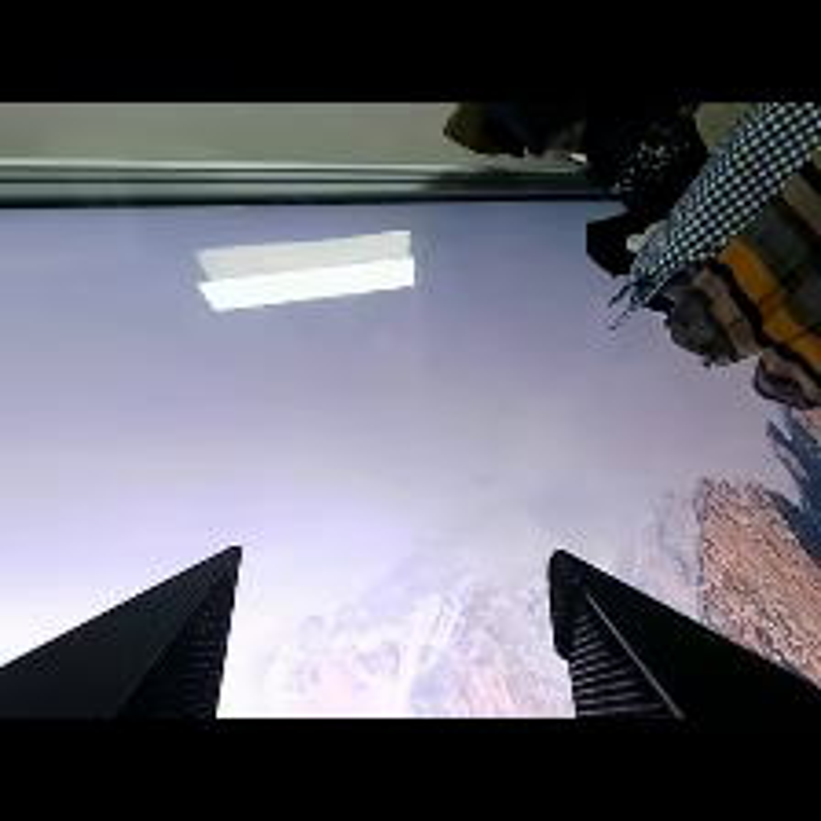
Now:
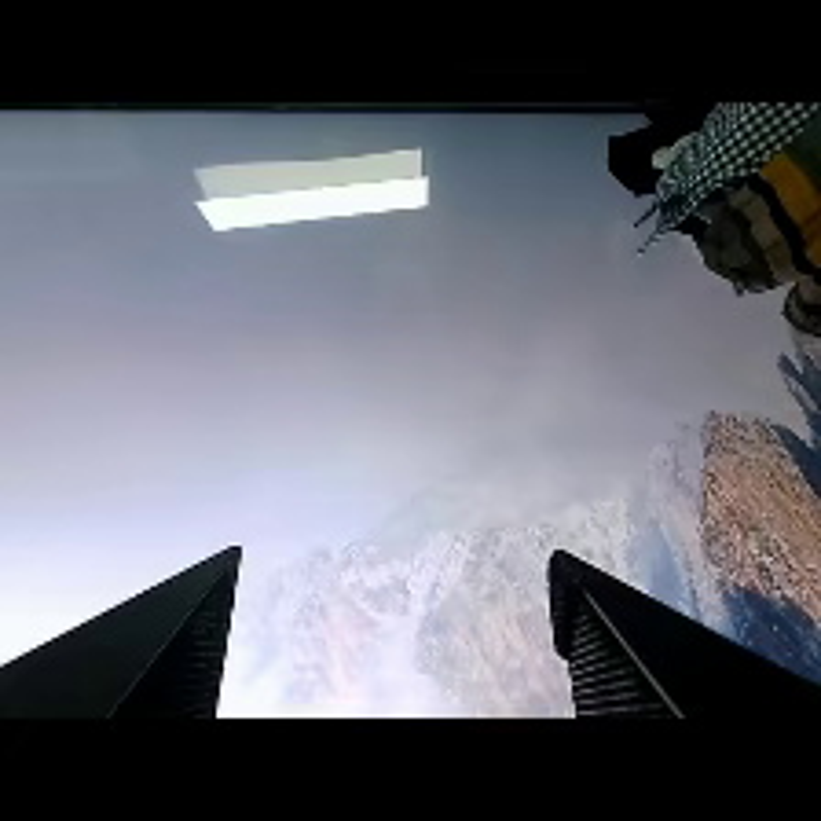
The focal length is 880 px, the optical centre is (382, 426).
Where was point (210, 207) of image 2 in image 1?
[210, 288]
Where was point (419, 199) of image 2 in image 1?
[407, 280]
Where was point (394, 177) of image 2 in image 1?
[383, 258]
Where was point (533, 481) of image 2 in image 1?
[522, 547]
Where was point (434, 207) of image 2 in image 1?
[421, 287]
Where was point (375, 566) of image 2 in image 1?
[367, 631]
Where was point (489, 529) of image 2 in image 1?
[478, 594]
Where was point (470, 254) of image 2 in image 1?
[460, 330]
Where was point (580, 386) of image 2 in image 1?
[569, 454]
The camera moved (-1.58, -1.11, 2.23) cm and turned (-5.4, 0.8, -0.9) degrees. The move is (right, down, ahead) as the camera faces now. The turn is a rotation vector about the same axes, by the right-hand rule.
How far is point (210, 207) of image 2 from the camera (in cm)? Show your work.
Same point in image 1: (210, 288)
Lens distortion: small
Without the rotation = (210, 288) rotated by (5.4, -0.8, 0.9) degrees = (197, 198)
Disparity in x = 197 − 210 = -13 px
Pixels from centre = 197 − 382 = -185 px
Depth = (focal length × move right − pixels from centre × move ahead) ÷ disparity = (880 × (-1.58) − (-185) × 2.23) ÷ (-13) = (-1390.4 − (-412.55)) ÷ (-13) = -977.85 ÷ (-13) = 75.2 cm
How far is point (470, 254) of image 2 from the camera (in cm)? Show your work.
Same point in image 1: (460, 330)
Lens distortion: small
Without the rotation = (460, 330) rotated by (5.4, -0.8, 0.9) degrees = (451, 246)
Disparity in x = 451 − 470 = -19 px
Pixels from centre = 451 − 382 = 69 px
Depth = (focal length × move right − pixels from centre × move ahead) ÷ disparity = (880 × (-1.58) − 69 × 2.23) ÷ (-19) = (-1390.4 − 153.87) ÷ (-19) = -1544.27 ÷ (-19) = 81.3 cm
